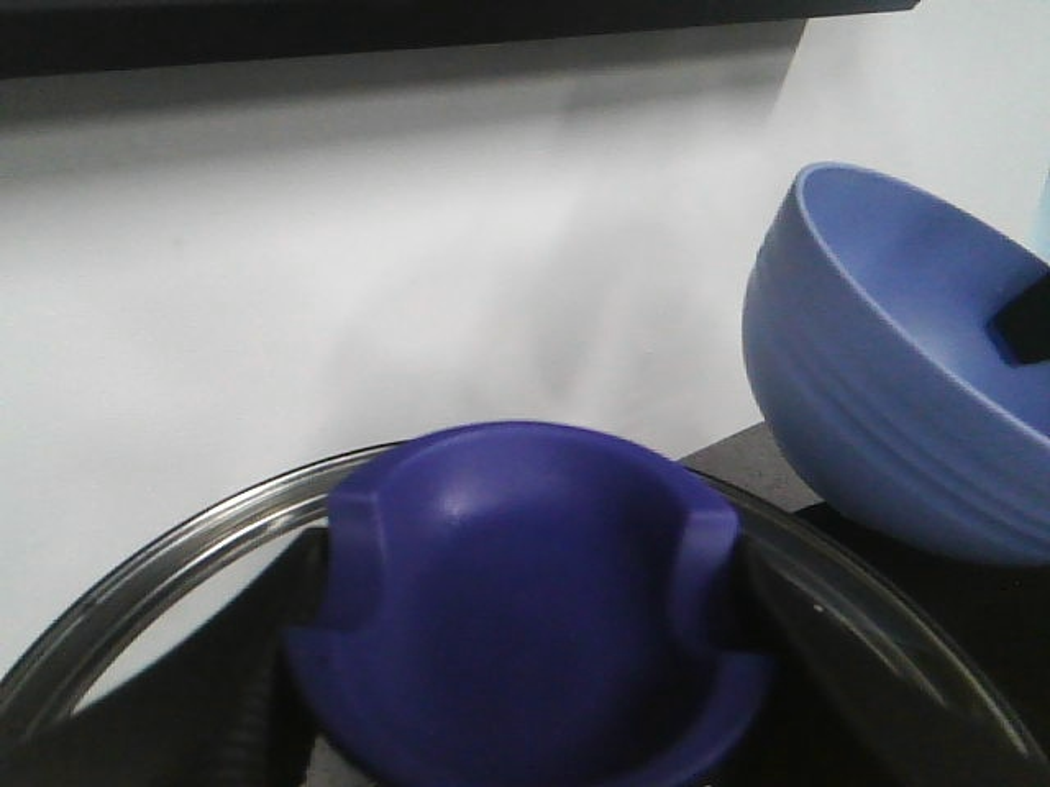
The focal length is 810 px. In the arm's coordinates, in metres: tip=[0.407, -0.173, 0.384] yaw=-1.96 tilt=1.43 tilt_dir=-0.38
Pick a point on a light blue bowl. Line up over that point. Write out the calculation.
Light blue bowl: at (891, 394)
Where the gripper would land: (523, 590)
Gap right in the image ≈ 0.096 m
Gap up in the image ≈ 0.095 m
Image right, in the arm's axes = (cos(yaw), sin(yaw)) = (cos(-1.96), sin(-1.96)) = (-0.379, -0.925)
Image up, in the arm's axes = (-sin(yaw), cos(yaw)) = (0.925, -0.379)
Move = gap right · image right + gap up · image up = 0.096 · (-0.379, -0.925) + 0.095 · (0.925, -0.379) = (0.051, -0.125) m
New position = tip + move = (0.407, -0.173) + (0.051, -0.125) = (0.458, -0.298) m
Distance to move = √(0.051² + (-0.125)²) = 0.135 m
Lined up already (within 0.02 m)? 0.135 ≥ 0.02, so no
